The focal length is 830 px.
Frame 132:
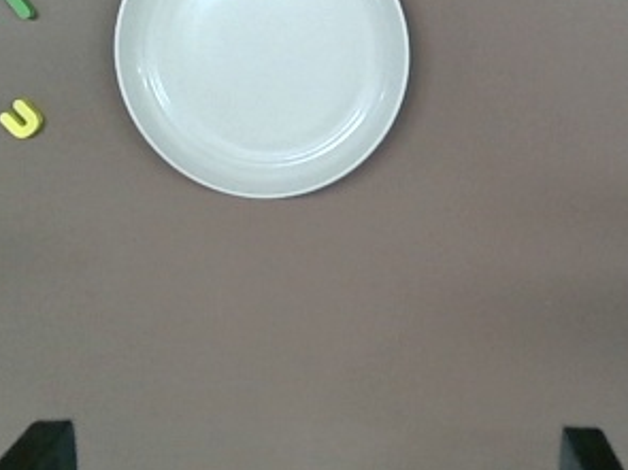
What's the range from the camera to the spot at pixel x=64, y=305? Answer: approx. 64.4 cm
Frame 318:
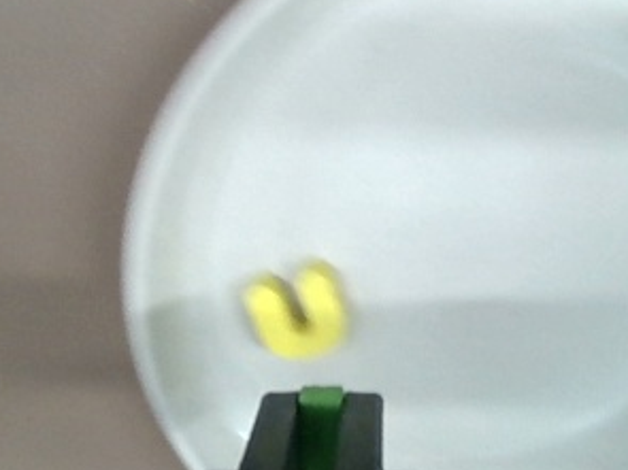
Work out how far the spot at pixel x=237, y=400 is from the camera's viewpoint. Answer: approx. 23.2 cm
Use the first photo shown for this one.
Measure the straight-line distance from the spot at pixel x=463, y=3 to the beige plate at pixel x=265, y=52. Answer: approx. 14.2 cm
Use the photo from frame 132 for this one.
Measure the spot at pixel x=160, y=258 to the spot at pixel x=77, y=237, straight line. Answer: approx. 6.3 cm
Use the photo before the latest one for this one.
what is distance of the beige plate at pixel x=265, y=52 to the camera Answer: approx. 57.1 cm
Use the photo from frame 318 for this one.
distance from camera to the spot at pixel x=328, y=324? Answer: approx. 22.5 cm
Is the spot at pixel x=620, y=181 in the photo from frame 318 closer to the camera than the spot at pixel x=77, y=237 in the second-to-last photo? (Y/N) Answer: Y
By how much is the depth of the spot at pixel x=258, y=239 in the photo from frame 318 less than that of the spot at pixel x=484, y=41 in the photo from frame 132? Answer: 34.0 cm
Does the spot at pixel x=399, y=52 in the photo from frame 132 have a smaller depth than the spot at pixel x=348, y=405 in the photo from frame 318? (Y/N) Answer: N
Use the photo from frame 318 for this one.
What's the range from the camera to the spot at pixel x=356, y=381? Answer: approx. 23.8 cm
